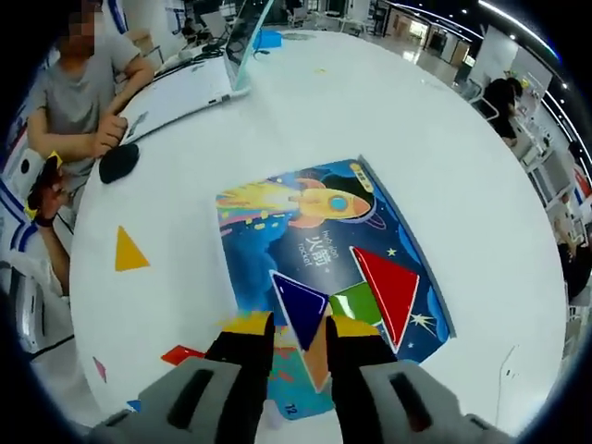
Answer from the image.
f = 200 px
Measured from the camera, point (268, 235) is 14.6 cm away.
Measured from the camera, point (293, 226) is 14.9 cm away.
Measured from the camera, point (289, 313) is 12.0 cm away.
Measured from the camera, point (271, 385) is 9.6 cm away.
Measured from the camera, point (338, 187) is 16.8 cm away.
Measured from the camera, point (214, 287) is 14.8 cm away.
